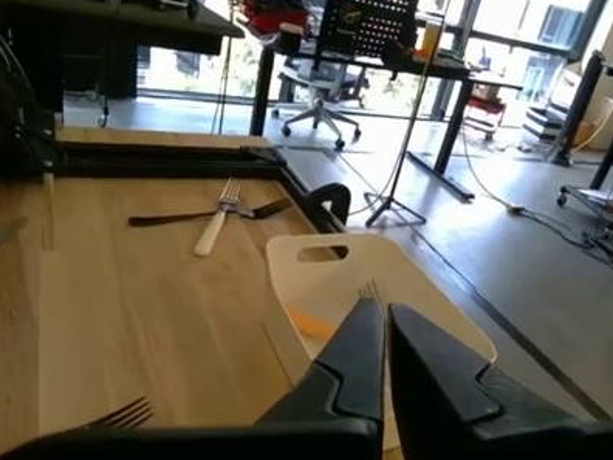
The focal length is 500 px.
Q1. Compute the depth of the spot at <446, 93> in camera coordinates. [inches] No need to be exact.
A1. Roughly 160 in from the viewpoint.

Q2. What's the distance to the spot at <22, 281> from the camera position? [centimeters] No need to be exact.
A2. It's 48 cm away.

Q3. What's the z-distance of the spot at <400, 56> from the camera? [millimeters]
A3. It's about 2547 mm away.

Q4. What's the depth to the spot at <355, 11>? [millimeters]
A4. It's about 2329 mm away.

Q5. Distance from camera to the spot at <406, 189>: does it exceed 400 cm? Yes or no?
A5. No.

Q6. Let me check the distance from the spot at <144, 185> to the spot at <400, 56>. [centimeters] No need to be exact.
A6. approx 215 cm

